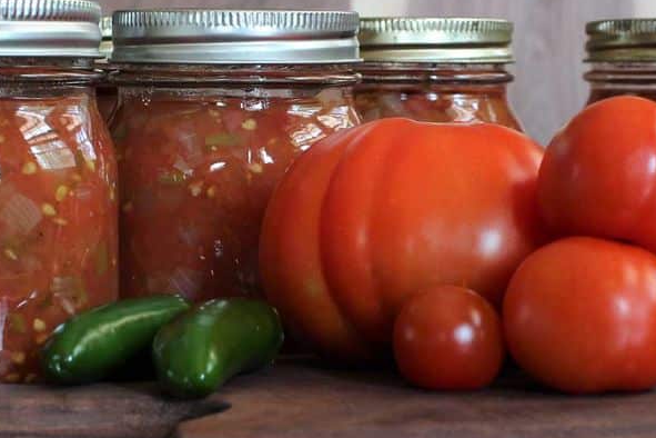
Camera-to-shiny green chili pepper seen at (106,338) range? (in centimeters)
~61.9 cm.

